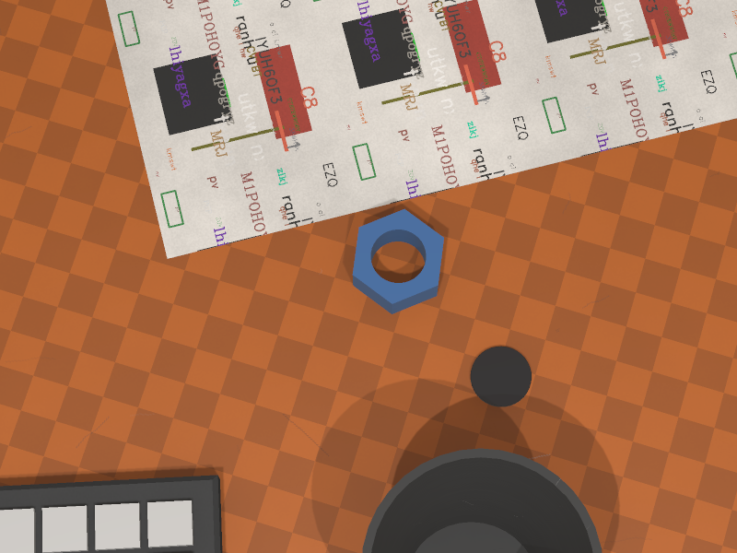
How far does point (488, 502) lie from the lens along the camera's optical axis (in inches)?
27.90

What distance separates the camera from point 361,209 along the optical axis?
2.514 feet

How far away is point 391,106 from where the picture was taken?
0.78 meters

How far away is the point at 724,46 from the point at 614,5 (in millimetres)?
46

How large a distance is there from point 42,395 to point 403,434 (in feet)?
0.45

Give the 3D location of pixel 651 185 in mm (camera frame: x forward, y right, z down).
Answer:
(768, 109, -35)

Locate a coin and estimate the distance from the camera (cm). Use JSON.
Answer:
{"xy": [500, 376], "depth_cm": 74.8}

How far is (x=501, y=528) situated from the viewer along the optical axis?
73.1cm

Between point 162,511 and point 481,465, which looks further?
point 162,511

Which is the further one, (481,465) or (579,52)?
(579,52)

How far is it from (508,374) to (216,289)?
0.12m

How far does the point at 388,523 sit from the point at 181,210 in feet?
0.54

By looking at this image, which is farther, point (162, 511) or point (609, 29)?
point (609, 29)

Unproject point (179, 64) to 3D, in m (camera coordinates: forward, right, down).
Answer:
(0.781, -0.074, -0.083)

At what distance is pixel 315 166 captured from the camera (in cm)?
77.1

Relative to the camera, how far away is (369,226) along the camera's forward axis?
29.41 inches

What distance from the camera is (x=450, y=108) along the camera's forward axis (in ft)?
2.55

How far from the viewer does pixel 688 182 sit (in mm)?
768
